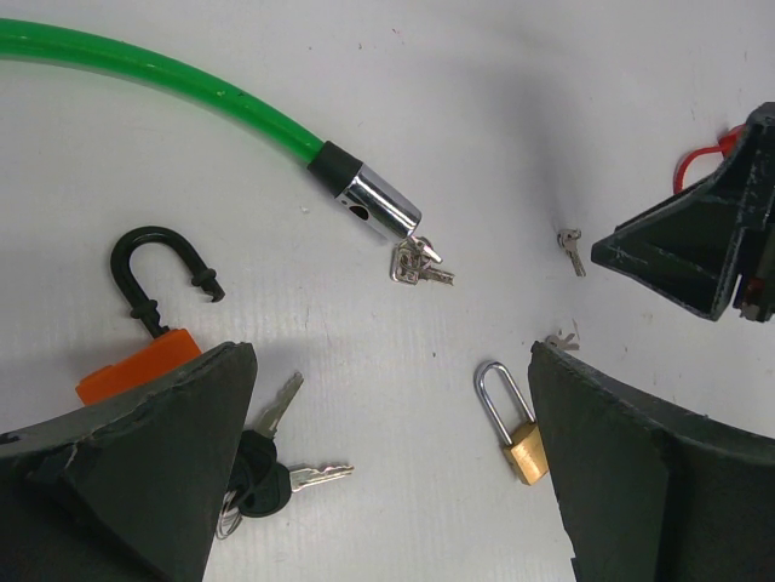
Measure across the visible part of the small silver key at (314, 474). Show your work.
Actual size ≈ 2.6 cm
Edge pixels: (291, 482), (344, 465)
Size in the image = sqrt((344 - 291)^2 + (482 - 465)^2) = 56 px
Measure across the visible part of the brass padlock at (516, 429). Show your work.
Actual size ≈ 7.5 cm
Edge pixels: (487, 362), (539, 480)
Size in the image = sqrt((539 - 487)^2 + (480 - 362)^2) = 129 px
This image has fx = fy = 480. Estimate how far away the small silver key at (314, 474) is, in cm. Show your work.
Depth = focal length * actual size / size in the image = 480 * 2.6 / 56 = 22.3 cm
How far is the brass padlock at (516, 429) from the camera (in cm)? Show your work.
Depth = focal length * actual size / size in the image = 480 * 7.5 / 129 = 27.9 cm
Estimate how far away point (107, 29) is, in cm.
19.0
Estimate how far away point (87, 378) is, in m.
0.164
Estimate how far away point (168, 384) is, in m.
0.105
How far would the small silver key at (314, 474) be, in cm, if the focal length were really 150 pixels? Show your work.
Depth = focal length * actual size / size in the image = 150 * 2.6 / 56 = 7.0 cm
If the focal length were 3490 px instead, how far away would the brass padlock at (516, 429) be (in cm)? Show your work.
Depth = focal length * actual size / size in the image = 3490 * 7.5 / 129 = 202.9 cm
